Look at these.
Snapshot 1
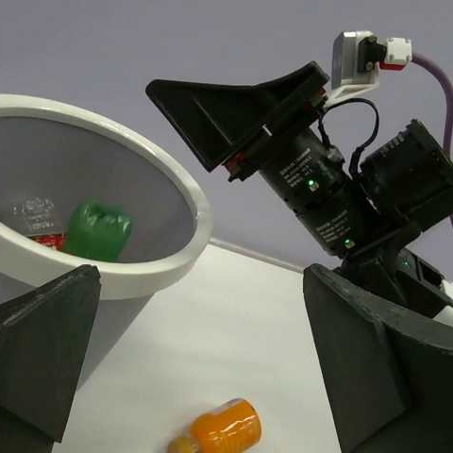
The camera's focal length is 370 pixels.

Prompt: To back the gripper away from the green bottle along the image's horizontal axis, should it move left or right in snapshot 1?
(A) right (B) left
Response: A

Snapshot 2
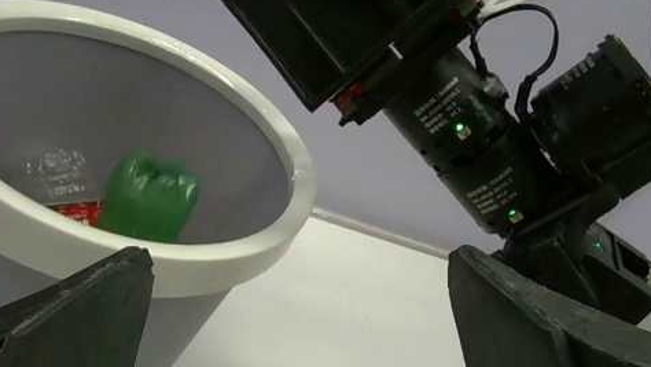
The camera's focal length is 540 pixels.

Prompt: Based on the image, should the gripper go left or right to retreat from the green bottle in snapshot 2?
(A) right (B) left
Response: A

